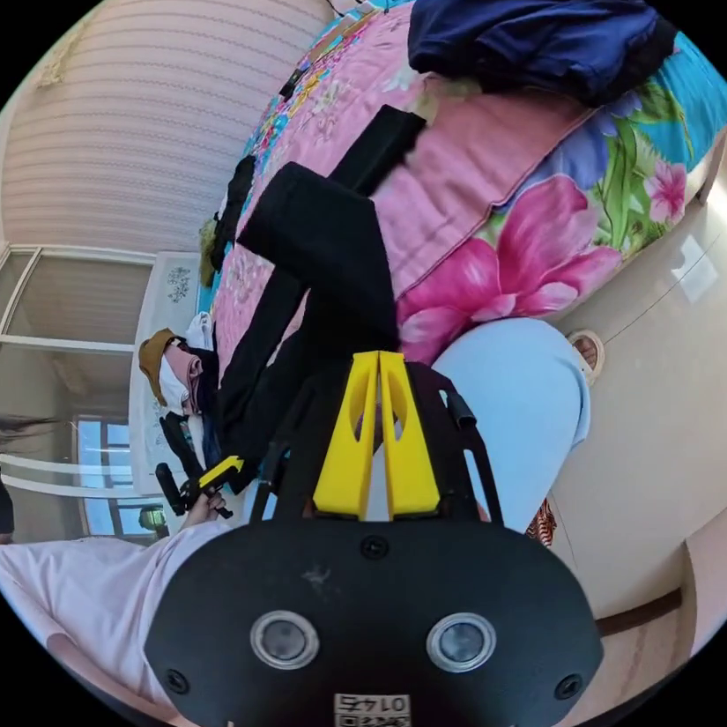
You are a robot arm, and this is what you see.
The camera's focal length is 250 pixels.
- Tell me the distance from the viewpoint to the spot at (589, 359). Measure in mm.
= 473
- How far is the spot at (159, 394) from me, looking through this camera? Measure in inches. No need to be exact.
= 36
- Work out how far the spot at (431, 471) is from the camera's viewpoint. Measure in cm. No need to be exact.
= 7
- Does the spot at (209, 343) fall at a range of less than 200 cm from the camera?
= Yes
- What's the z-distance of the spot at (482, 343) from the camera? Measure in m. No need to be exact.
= 0.21
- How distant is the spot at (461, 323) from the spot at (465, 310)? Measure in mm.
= 15
